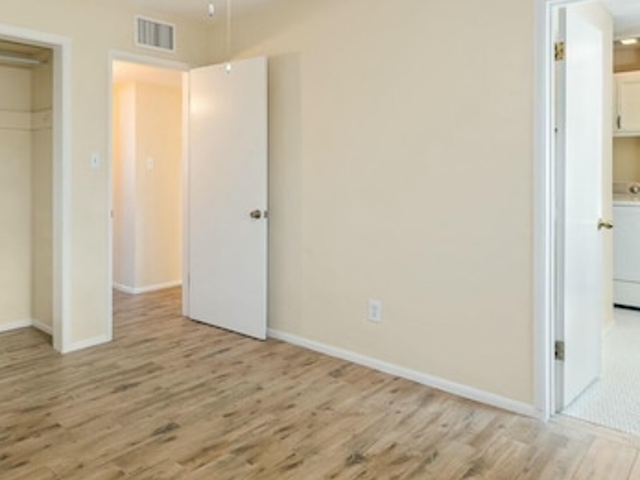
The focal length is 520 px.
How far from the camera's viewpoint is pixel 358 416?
2.96 meters

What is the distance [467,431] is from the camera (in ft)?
9.54

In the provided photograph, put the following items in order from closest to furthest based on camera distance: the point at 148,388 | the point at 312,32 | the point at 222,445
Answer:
1. the point at 222,445
2. the point at 148,388
3. the point at 312,32

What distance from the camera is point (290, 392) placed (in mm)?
3184

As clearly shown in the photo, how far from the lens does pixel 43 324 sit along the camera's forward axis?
3958 millimetres

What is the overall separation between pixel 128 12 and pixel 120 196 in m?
2.46

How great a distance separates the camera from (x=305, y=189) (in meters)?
3.86

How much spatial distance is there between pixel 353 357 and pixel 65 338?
2008mm

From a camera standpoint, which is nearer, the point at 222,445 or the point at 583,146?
the point at 222,445

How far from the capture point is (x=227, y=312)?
13.9ft

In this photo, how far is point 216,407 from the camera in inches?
115

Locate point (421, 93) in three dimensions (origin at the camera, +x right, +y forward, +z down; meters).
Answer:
(0.59, 3.27, -0.89)

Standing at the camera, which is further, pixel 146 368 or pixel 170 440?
pixel 146 368

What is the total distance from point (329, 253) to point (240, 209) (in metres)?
0.79

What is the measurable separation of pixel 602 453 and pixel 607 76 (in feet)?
9.30

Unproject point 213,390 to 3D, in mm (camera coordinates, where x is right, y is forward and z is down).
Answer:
(-648, 3114, 879)

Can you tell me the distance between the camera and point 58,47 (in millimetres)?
3276

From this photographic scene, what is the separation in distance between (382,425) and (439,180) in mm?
1402

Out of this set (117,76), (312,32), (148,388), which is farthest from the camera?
(117,76)

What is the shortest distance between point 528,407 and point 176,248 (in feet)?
12.8

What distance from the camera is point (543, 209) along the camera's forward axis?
2.98m

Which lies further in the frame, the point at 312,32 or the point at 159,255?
the point at 159,255

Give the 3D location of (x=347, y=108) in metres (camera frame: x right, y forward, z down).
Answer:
(0.17, 3.58, -0.90)
